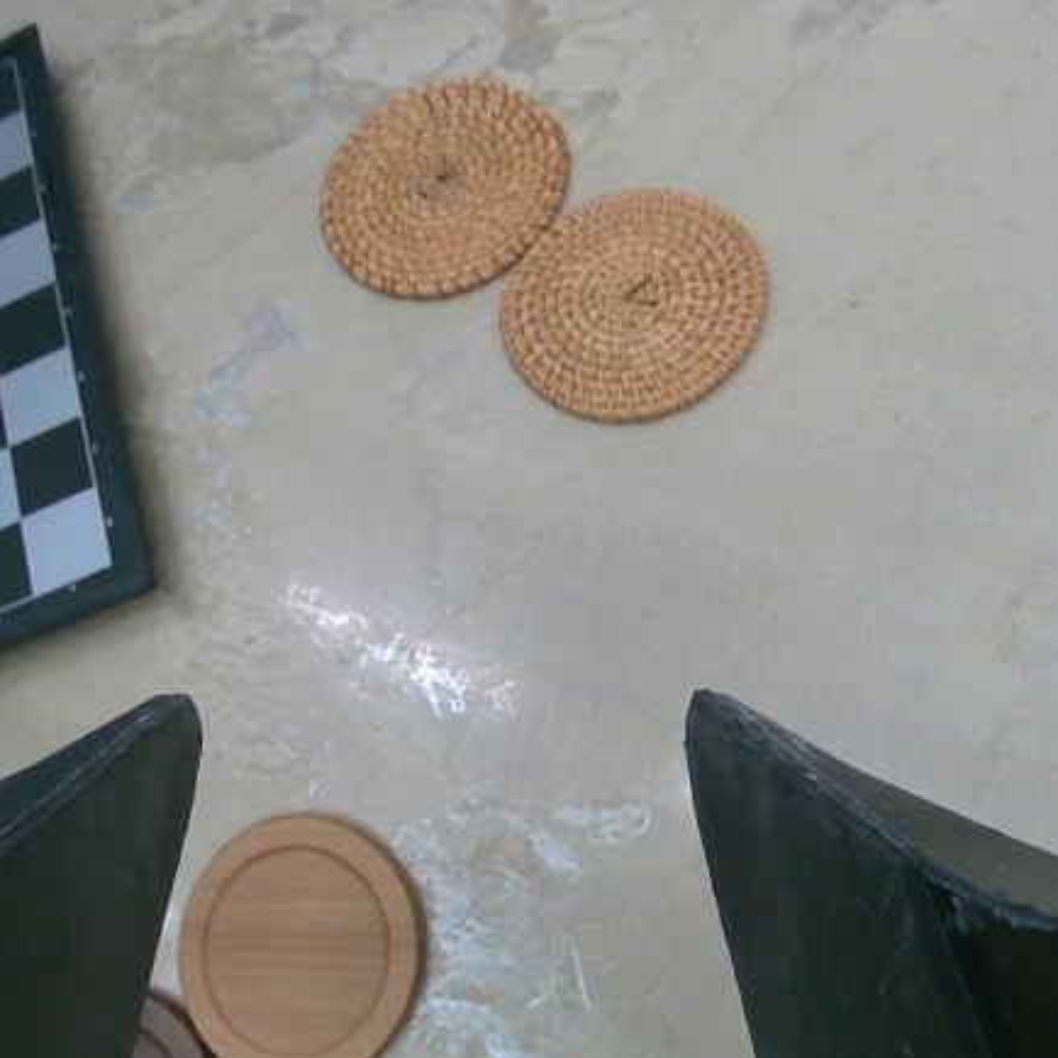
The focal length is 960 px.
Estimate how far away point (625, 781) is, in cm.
32.2
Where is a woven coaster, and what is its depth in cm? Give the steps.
Position in the image: (635, 305)
Edges: (545, 396), (726, 215)
Apparent size = sqrt((726 - 545)^2 + (396 - 215)^2) = 256 px
True size: about 9.8 cm
Depth = focal length * true size / apparent size = 960 * 9.8 / 256 = 36.8 cm
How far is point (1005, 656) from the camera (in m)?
0.301
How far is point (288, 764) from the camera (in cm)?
35.5
